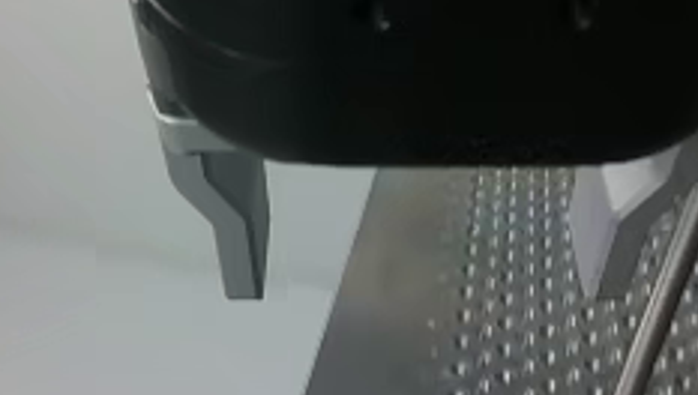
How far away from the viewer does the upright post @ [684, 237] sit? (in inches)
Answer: 13.0 inches
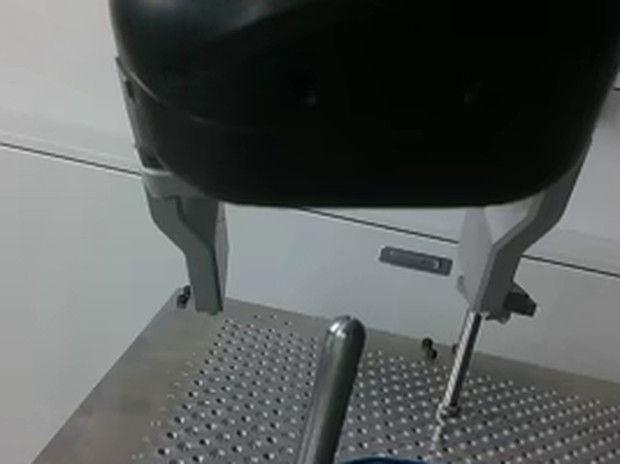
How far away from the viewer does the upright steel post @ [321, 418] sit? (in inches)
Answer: 8.0 inches
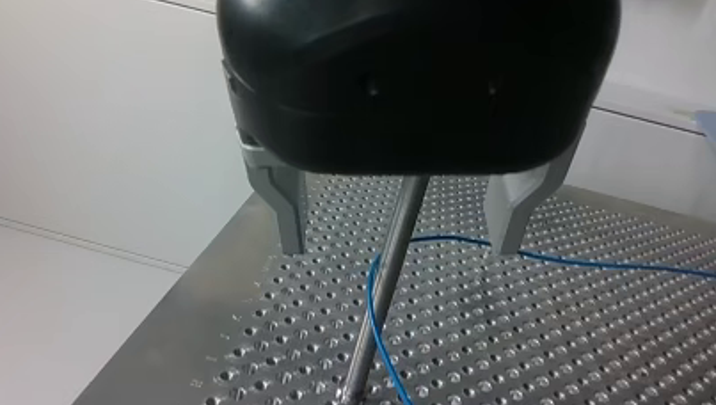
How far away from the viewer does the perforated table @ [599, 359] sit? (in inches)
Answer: 15.3 inches
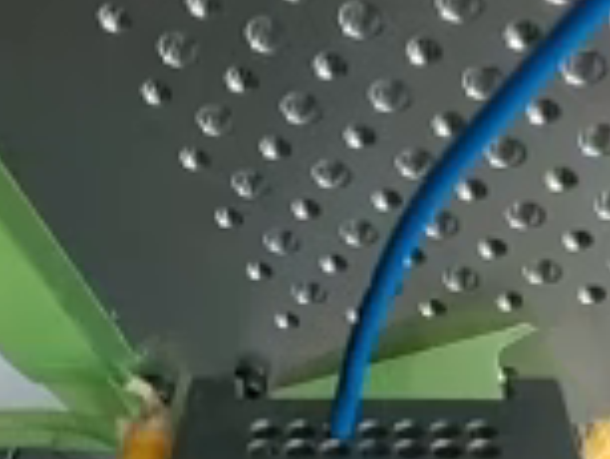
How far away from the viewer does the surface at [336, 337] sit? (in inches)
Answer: 12.5 inches
